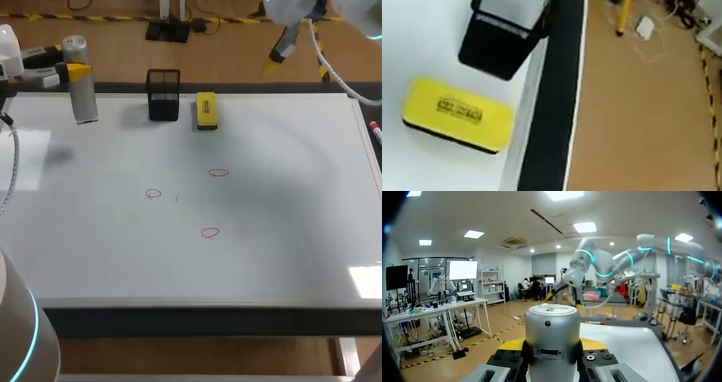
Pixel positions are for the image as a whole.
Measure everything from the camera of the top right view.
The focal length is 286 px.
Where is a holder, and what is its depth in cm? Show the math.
Position in the image: (506, 23)
Opposite edges: (471, 11), (541, 40)
Apparent span = sqrt((541 - 471)**2 + (40 - 11)**2) = 76 px
Real span ~ 7.2 cm
Distance from the camera = focal length * real span / apparent span = 286 * 7.2 / 76 = 27.1 cm
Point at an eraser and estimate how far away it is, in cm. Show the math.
Position in the image: (458, 114)
Opposite edges: (404, 96), (511, 133)
Apparent span = sqrt((511 - 404)**2 + (133 - 96)**2) = 113 px
Real span ~ 11.4 cm
Distance from the camera = focal length * real span / apparent span = 286 * 11.4 / 113 = 28.9 cm
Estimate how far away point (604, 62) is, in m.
1.596
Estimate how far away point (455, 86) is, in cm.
31.9
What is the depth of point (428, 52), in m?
0.326
